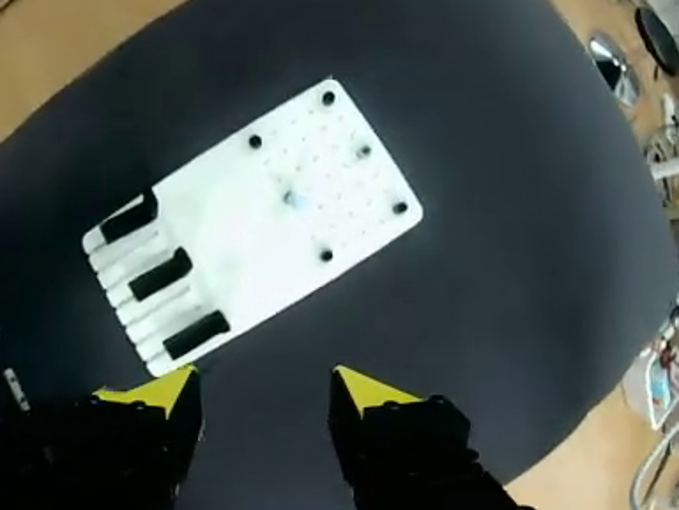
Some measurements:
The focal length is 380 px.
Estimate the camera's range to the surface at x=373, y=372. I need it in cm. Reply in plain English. The surface at x=373, y=372 sits 34.4 cm from the camera.
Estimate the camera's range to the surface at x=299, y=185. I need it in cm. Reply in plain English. The surface at x=299, y=185 sits 33.1 cm from the camera.
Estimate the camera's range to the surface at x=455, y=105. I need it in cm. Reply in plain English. The surface at x=455, y=105 sits 35.6 cm from the camera.
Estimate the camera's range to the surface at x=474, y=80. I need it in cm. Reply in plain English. The surface at x=474, y=80 sits 35.9 cm from the camera.
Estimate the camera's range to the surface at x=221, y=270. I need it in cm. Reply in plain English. The surface at x=221, y=270 sits 32.3 cm from the camera.
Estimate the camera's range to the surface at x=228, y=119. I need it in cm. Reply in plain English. The surface at x=228, y=119 sits 32.9 cm from the camera.
